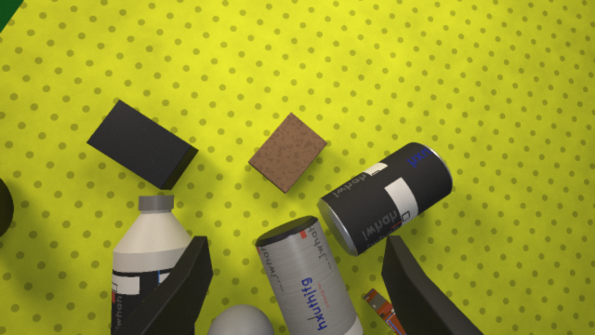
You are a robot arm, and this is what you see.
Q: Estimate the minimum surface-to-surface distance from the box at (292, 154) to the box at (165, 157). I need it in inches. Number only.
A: 2.2
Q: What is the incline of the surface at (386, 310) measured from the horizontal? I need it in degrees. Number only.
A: 90
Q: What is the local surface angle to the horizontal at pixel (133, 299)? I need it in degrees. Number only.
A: 8
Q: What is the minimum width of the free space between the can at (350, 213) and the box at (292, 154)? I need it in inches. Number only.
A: 1.2
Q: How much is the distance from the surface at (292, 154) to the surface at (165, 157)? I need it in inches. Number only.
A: 4.9
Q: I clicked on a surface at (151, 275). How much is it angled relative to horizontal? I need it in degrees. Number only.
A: 14
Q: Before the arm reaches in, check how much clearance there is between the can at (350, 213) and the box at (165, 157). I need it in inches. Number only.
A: 5.4
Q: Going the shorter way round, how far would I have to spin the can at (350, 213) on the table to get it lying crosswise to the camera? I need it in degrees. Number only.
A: 31
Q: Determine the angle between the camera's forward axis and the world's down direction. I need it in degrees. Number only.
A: 8
